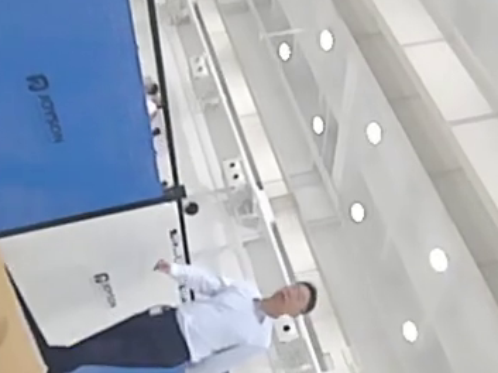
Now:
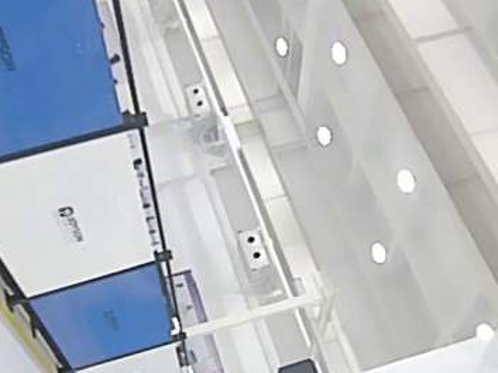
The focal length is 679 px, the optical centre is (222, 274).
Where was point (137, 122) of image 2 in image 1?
[175, 193]
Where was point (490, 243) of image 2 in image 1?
out of view
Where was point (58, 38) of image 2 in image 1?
[105, 113]
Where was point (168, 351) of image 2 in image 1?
out of view
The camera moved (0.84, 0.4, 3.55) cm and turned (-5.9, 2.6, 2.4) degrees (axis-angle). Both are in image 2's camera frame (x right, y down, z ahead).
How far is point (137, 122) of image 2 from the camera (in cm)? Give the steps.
Match in image 1: (175, 193)
Lens distortion: small
Without the rotation = (175, 193) rotated by (5.9, -2.6, -2.4) degrees = (138, 123)
Parallax in x = 138 - 137 = 1 px, too small to triangulate
Estimated depth: about 341.8 cm
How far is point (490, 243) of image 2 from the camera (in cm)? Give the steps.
Match in image 1: out of view, so can't triangulate
Estimated depth: about 576.3 cm
